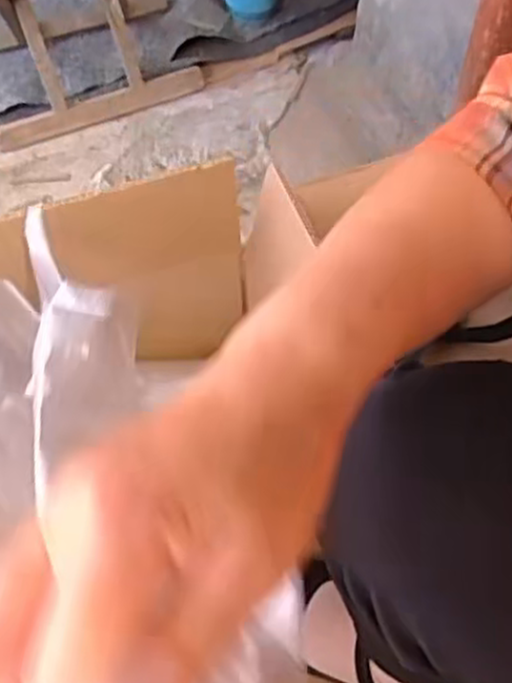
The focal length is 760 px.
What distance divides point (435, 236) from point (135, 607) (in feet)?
0.555

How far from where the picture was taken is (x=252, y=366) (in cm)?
23.5

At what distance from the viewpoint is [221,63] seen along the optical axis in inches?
39.44

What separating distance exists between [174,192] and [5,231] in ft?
0.426

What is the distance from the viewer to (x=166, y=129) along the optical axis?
3.243 ft

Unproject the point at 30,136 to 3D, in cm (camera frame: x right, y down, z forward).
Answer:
(-29.2, -26.9, 96.8)

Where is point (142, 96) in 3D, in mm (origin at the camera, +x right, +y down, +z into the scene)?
(-151, -329, 986)

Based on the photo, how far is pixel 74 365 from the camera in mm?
361

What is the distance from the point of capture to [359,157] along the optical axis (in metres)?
0.923

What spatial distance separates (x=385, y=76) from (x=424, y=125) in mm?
115

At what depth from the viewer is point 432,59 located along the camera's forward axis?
765mm

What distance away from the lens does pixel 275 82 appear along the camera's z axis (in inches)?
39.88

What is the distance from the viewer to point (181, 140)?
0.991m

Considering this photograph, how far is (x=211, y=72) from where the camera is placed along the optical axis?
99.8 centimetres

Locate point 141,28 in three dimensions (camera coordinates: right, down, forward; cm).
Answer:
(-16.3, -44.9, 104.5)

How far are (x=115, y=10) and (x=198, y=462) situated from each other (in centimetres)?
86.1
